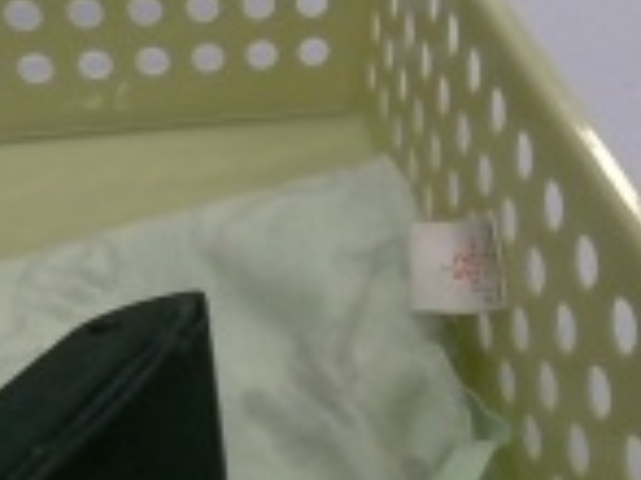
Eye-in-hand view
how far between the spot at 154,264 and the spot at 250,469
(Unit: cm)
5.6 cm

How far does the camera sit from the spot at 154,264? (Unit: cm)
21.8 cm

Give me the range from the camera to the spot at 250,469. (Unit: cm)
18.2 cm

